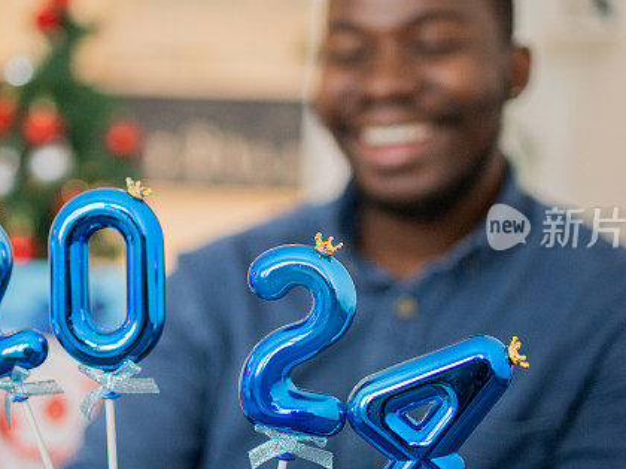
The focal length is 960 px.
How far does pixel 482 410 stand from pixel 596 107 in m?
0.39

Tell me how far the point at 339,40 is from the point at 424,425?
11.1 inches

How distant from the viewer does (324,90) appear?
25.2 inches

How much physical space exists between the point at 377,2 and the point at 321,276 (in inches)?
9.6

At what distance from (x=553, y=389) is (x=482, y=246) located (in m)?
0.09

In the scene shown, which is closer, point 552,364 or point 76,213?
point 76,213

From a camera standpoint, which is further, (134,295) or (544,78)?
(544,78)

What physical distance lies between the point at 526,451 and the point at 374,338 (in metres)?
0.11

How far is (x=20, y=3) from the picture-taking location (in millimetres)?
4492

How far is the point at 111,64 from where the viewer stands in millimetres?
4705

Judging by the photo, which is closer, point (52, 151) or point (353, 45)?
point (353, 45)

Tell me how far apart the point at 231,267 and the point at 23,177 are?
3.52ft

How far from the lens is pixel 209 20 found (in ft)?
15.5

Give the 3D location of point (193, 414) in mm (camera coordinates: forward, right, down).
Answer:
(709, -89, 133)

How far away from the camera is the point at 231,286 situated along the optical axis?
69 cm

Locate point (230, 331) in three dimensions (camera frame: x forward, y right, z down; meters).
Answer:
(0.68, -0.06, 0.07)

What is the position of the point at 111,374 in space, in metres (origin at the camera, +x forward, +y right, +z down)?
(0.40, -0.09, 0.06)

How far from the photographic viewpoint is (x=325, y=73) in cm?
63

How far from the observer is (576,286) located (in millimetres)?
543

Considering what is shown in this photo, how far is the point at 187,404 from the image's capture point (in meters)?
0.71

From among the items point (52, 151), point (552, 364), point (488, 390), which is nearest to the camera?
point (488, 390)

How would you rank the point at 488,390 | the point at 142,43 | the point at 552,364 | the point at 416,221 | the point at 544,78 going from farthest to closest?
the point at 142,43 > the point at 544,78 > the point at 416,221 > the point at 552,364 > the point at 488,390

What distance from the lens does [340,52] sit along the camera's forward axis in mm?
598
